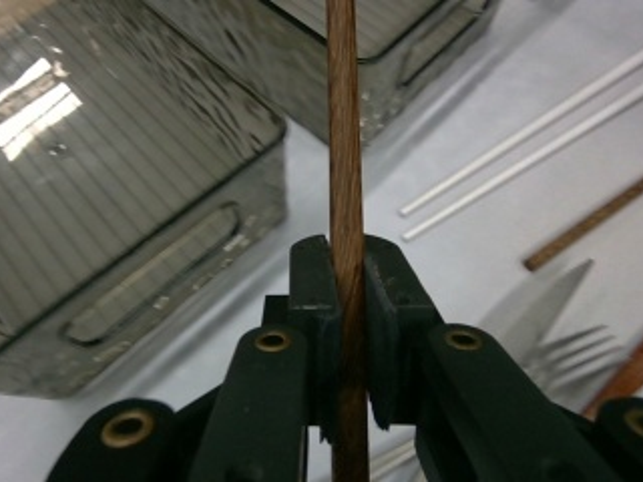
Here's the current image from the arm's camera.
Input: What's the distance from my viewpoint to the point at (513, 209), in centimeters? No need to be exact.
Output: 25 centimeters
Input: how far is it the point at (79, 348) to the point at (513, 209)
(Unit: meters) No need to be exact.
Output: 0.23 meters
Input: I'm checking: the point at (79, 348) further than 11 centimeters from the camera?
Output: yes
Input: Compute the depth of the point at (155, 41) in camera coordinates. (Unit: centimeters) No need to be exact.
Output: 22 centimeters
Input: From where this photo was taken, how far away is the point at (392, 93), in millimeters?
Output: 232 millimeters
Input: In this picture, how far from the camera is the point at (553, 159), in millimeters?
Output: 260 millimeters
